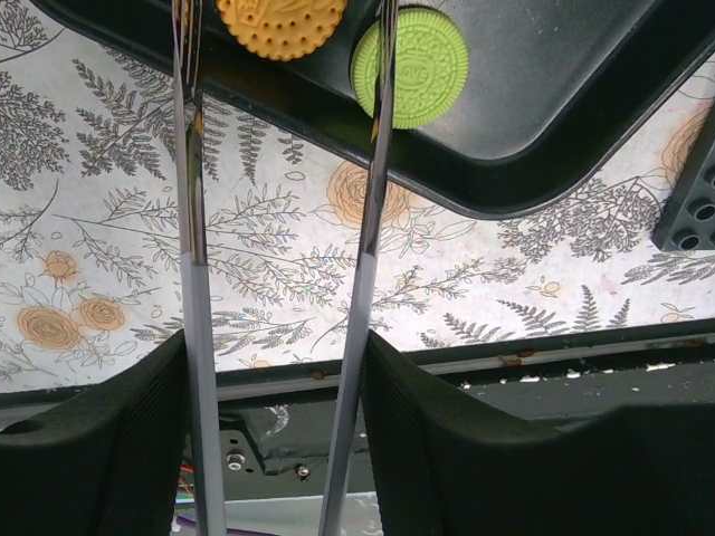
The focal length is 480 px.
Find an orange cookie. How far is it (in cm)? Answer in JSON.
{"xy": [282, 28], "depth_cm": 17.5}
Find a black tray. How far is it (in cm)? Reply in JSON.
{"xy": [581, 61], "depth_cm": 18.6}
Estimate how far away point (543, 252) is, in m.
0.24
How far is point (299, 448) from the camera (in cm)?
36.0
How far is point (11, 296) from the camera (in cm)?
28.5
